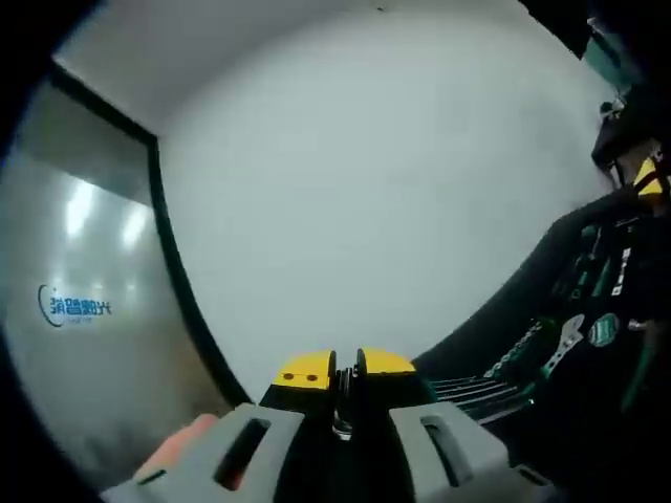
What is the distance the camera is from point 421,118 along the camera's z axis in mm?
623

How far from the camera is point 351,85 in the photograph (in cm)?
67.8

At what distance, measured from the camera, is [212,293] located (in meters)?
0.641

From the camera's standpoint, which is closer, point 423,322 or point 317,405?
point 317,405

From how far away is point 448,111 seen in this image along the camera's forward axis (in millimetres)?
614

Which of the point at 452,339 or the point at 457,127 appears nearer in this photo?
the point at 452,339

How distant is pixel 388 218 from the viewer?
1.975ft

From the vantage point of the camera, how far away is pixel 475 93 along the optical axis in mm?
607

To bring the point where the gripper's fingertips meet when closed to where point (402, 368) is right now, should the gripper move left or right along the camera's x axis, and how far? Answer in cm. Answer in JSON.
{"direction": "right", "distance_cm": 2.9}

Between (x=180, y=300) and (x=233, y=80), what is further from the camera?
(x=233, y=80)

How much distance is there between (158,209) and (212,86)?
73.7cm

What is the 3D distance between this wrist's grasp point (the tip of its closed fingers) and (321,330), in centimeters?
49.4

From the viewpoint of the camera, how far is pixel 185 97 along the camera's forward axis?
2.763ft

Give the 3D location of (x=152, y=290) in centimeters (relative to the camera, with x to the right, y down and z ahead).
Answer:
(-59.4, 12.5, 51.0)

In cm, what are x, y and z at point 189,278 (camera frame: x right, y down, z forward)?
(-54.0, 9.6, 66.1)

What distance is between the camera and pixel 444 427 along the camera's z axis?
0.145 feet

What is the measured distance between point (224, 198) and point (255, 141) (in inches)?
9.20

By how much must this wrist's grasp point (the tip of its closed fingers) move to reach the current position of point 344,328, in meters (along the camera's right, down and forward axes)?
(0.015, 0.159, 0.455)

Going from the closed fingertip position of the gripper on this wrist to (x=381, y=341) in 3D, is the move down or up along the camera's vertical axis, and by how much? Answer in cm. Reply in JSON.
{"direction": "down", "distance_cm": 19.4}

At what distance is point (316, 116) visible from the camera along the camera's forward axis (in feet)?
2.220

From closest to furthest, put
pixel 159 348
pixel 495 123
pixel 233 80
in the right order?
pixel 159 348, pixel 495 123, pixel 233 80

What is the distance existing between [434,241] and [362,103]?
53.7 cm

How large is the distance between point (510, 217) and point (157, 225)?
1.287m

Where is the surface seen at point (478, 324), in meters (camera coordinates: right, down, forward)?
(0.336, 0.177, 0.442)

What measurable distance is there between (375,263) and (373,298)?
9.3 cm

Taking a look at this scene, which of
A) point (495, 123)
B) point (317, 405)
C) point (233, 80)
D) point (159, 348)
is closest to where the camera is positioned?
point (317, 405)

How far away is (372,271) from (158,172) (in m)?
1.089
